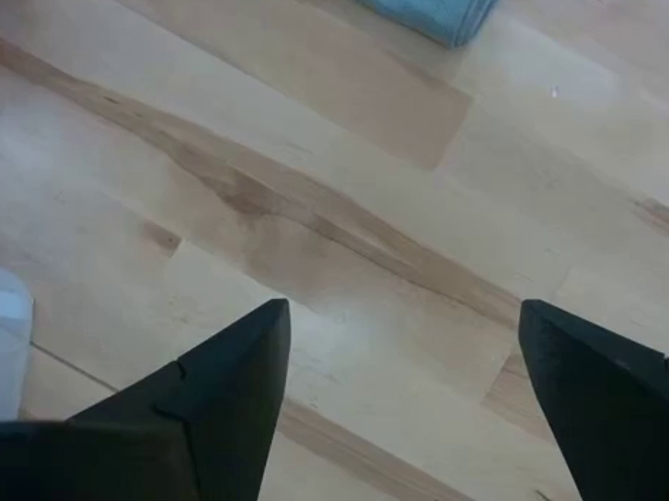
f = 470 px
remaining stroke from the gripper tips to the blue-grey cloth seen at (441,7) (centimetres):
14
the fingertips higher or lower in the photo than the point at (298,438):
higher
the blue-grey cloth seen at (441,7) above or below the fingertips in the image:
above
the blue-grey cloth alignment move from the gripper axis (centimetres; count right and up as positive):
2, 8
